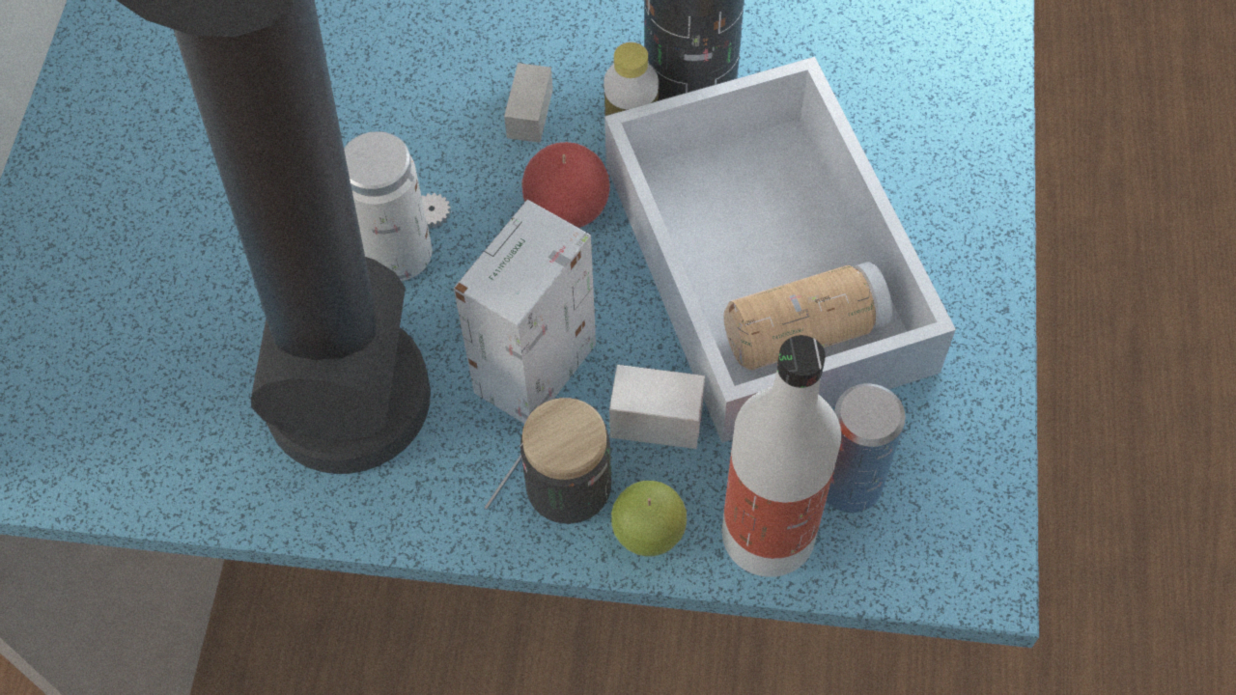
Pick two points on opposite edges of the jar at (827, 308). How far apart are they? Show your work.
Real span ≈ 13.9 cm
Edge pixels: (728, 339), (887, 290)
Apparent span = √((887 - 728)² + (339 - 290)²) = 166 px
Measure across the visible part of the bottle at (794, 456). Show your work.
Real span ≈ 7.3 cm
Edge pixels: (732, 449), (836, 462)
Apparent span = √((836 - 732)² + (462 - 449)²) = 105 px
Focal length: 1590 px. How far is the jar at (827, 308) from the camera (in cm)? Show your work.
Distance from the camera = focal length × real span / apparent span = 1590 × 13.9 / 166 = 133.1 cm
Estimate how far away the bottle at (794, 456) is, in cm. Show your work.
Distance from the camera = focal length × real span / apparent span = 1590 × 7.3 / 105 = 110.5 cm
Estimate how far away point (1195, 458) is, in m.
2.333
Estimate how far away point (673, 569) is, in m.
1.277
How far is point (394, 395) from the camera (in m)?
1.317
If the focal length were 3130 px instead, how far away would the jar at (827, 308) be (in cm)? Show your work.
Distance from the camera = focal length × real span / apparent span = 3130 × 13.9 / 166 = 262.1 cm
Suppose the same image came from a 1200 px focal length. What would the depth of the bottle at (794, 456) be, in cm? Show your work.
Distance from the camera = focal length × real span / apparent span = 1200 × 7.3 / 105 = 83.4 cm
